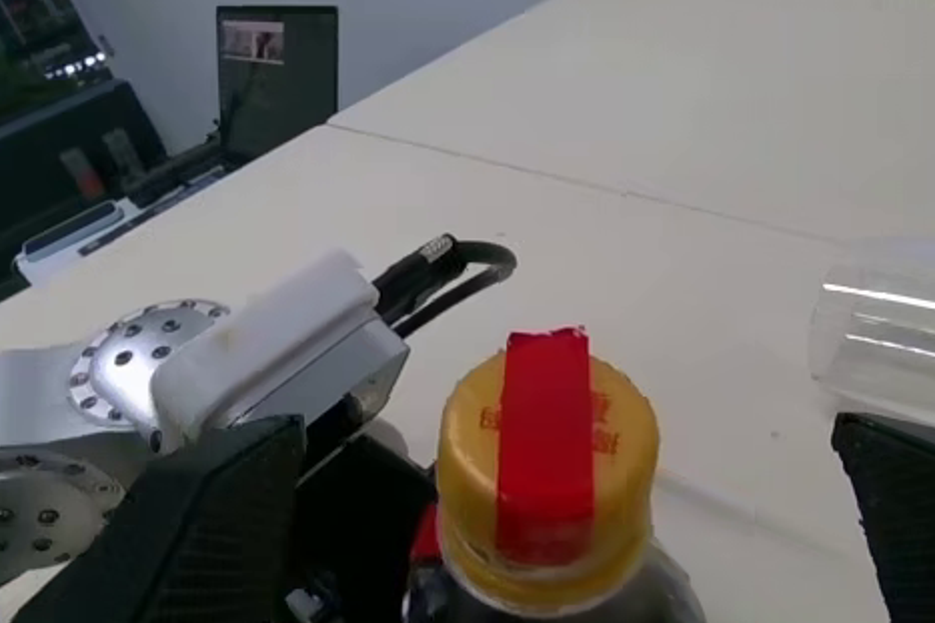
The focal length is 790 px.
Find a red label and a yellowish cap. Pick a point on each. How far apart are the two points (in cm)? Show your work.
Red label: at (549, 409), depth ≈ 10.0 cm
Yellowish cap: at (625, 429), depth ≈ 9.8 cm
Gap across the image ≈ 1.0 cm
Depth gap = 10.0 - 9.8 = 0.2 cm
Total distance = √(gap across the image² + depth gap²) = √(1.0² + 0.2²) = 1.0 cm
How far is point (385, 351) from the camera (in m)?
0.160
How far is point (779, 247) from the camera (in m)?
0.381
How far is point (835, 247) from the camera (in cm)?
36.6
